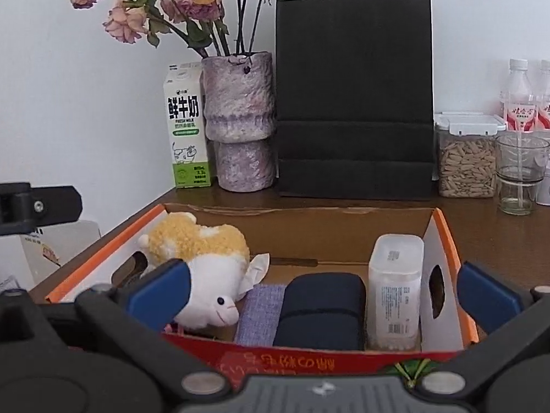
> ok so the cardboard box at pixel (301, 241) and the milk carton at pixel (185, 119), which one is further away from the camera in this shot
the milk carton
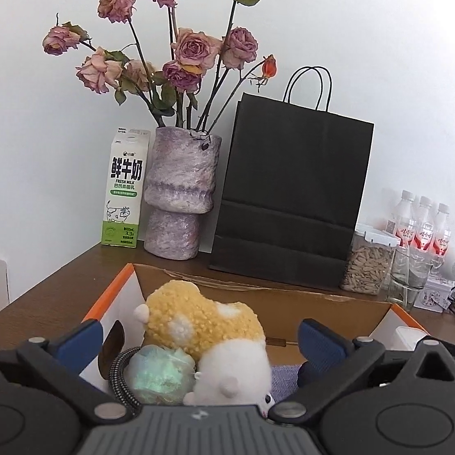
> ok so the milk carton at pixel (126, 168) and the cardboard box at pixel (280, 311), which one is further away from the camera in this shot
the milk carton
